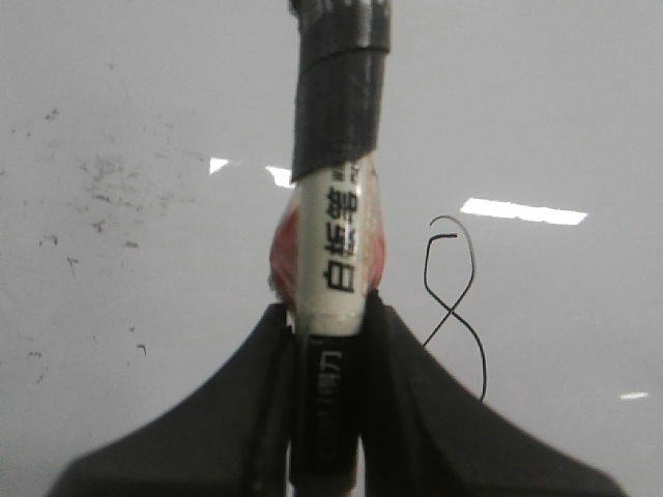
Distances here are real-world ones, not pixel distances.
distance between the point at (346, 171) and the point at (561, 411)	0.369 metres
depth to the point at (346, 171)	0.107 metres
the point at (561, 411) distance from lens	0.394 metres
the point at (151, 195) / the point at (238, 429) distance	0.243 metres
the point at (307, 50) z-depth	0.111 metres
